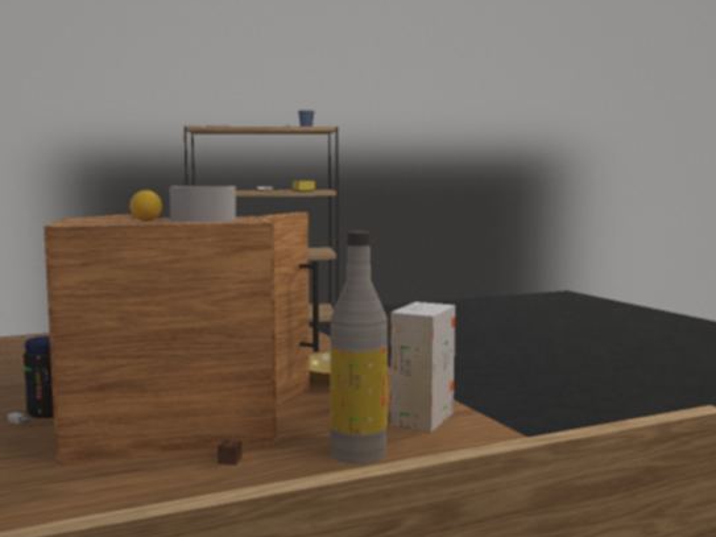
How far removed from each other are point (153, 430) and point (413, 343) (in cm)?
38.4

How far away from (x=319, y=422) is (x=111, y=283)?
1.260ft

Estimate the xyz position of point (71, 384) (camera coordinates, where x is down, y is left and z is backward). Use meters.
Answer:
(0.150, 0.371, -0.947)

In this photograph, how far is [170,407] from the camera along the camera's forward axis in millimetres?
983

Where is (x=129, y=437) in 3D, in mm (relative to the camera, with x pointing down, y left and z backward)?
(224, 303, -974)

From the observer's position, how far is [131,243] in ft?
3.097

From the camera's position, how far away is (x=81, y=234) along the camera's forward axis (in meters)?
0.927

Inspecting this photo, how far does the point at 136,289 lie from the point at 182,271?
6.3 cm

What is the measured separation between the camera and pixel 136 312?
95.6cm

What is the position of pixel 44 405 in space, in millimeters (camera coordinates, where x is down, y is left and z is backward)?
(212, 485, -1130)

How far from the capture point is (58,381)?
3.092 feet

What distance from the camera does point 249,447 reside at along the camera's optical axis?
40.04 inches

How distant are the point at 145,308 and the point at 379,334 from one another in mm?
307

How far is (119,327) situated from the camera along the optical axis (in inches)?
37.53

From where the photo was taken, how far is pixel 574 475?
703mm

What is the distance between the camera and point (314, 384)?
4.366 feet

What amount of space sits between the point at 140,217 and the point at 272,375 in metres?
0.282

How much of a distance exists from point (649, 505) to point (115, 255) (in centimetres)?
68.3
